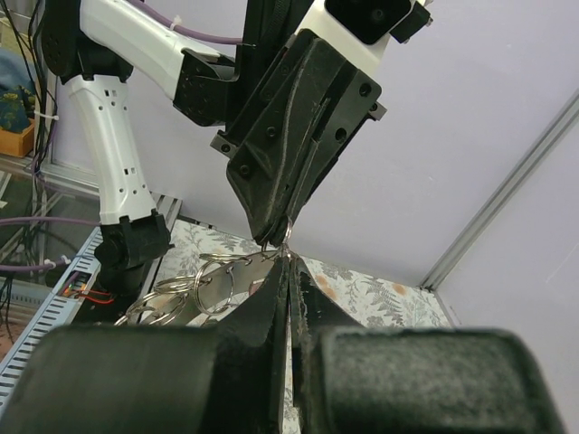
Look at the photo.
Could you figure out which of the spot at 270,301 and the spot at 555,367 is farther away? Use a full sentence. From the camera's viewpoint, the farther of the spot at 270,301 and the spot at 555,367 is the spot at 555,367.
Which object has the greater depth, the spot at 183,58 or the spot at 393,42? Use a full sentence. Depth comparison of the spot at 183,58 and the spot at 393,42: the farther is the spot at 393,42.
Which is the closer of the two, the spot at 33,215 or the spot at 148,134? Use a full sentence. Comparing how far the spot at 33,215 and the spot at 148,134 are from the camera, the nearer is the spot at 33,215.
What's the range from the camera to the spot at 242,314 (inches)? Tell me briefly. The camera depth at the spot at 242,314 is 3.5 in.
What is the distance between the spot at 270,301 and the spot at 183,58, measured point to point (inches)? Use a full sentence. As the crow flies, the spot at 270,301 to the spot at 183,58 is 12.3 in.
